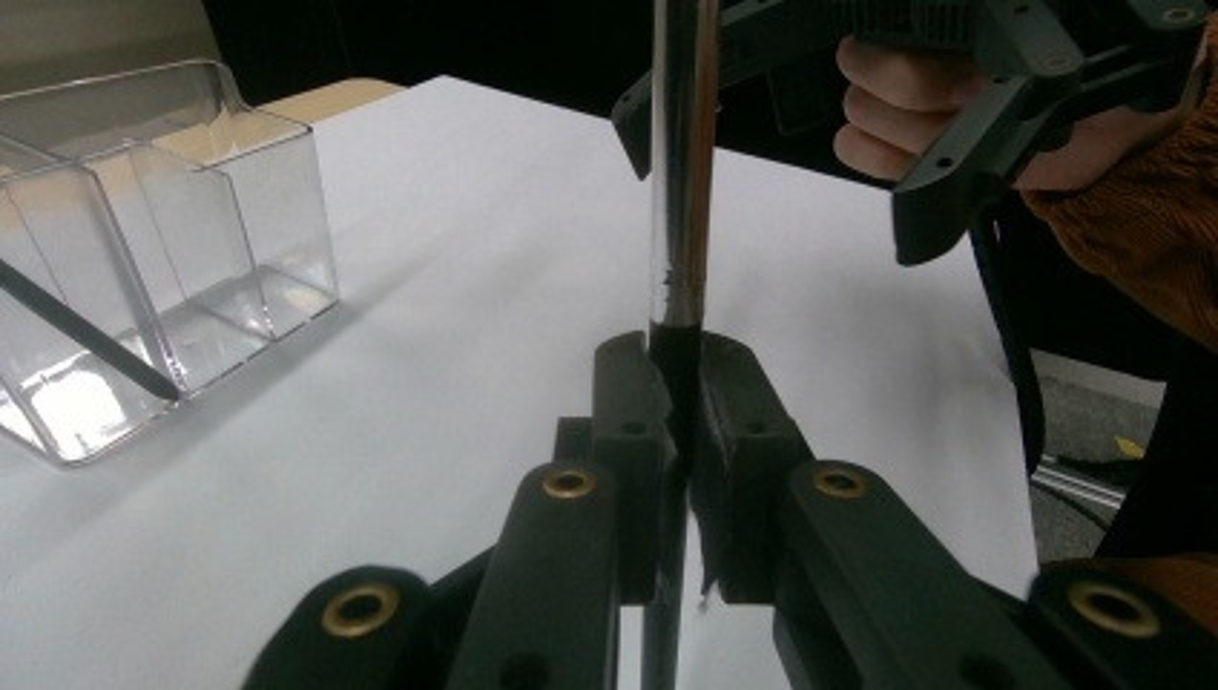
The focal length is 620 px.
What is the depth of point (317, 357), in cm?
27.0
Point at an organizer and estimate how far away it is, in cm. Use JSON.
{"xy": [168, 268], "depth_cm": 21.4}
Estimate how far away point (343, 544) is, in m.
0.20
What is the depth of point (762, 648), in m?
0.19
